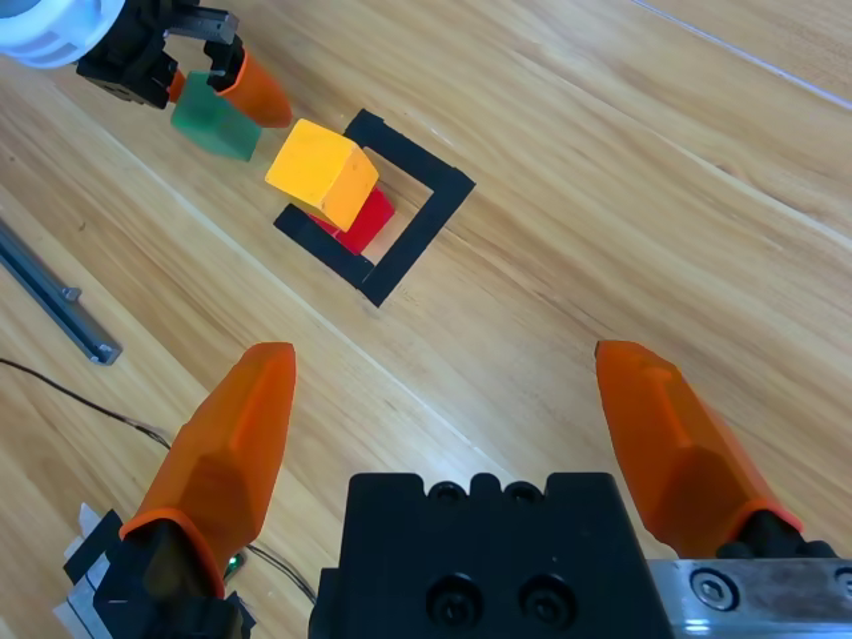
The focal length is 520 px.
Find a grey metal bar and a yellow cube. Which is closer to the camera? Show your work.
Grey metal bar: pixel (53, 300), depth ≈ 38.5 cm
Yellow cube: pixel (320, 173), depth ≈ 27.3 cm
Compare the depths: 27.3 < 38.5
Closer: yellow cube
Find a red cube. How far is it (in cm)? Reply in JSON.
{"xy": [362, 220], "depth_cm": 32.2}
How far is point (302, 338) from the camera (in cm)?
35.0
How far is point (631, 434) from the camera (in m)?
0.123
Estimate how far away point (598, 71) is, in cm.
33.0
